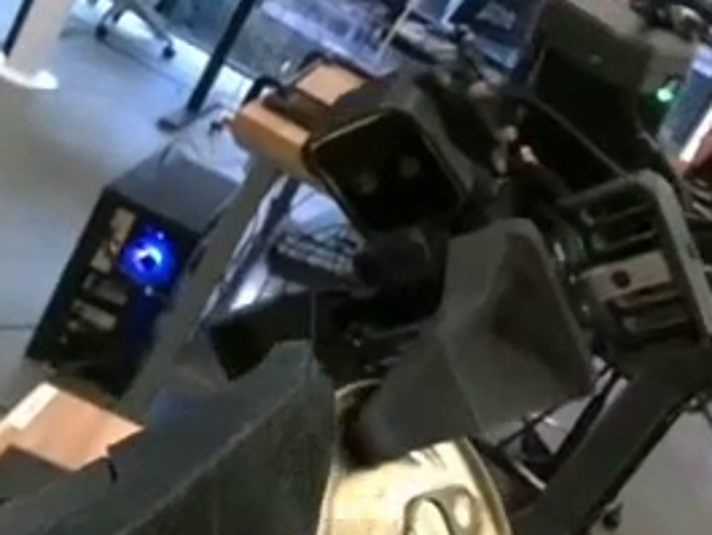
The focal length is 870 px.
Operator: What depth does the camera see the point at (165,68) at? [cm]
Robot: 418.0 cm
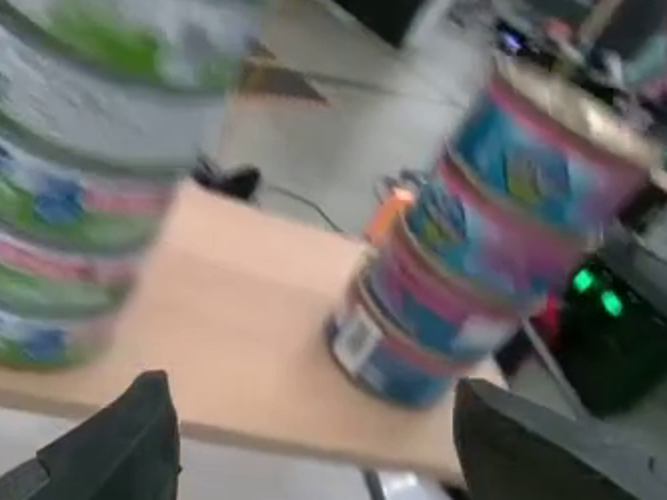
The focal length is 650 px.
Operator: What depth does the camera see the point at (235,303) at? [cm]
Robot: 34.9 cm
